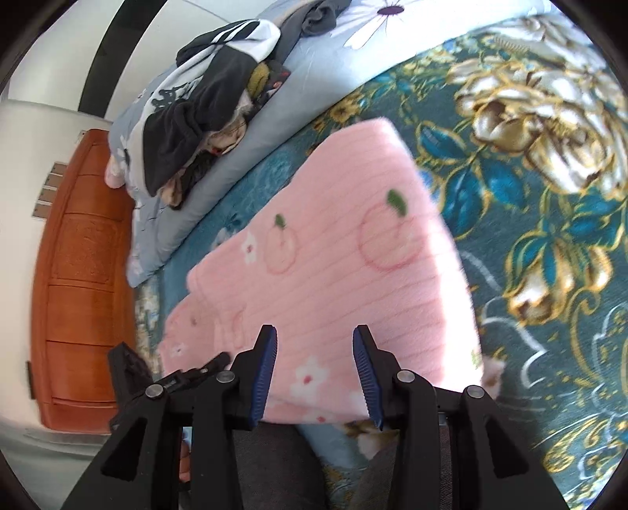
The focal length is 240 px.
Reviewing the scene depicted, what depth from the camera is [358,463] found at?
7.51 inches

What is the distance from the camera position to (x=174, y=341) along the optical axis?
0.402 metres

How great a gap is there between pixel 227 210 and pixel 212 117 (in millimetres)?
176

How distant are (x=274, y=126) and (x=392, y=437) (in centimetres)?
39.9

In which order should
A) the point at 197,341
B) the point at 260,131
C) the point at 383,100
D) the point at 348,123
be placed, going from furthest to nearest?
the point at 197,341
the point at 260,131
the point at 348,123
the point at 383,100

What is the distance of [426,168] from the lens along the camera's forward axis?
0.187 m

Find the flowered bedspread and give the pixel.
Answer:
(550, 235)

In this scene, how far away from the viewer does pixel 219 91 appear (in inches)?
10.14

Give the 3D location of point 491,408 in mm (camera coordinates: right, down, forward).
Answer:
(56, 43, 51)

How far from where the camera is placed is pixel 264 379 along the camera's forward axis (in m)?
0.085

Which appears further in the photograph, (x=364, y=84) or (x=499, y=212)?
(x=364, y=84)

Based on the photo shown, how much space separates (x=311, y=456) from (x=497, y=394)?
211mm

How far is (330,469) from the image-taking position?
210 mm

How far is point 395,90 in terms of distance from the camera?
0.695 ft

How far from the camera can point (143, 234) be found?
0.629 meters

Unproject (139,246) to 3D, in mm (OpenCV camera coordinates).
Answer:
(-576, -79, 643)

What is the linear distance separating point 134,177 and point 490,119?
627 millimetres

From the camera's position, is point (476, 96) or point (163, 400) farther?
point (476, 96)
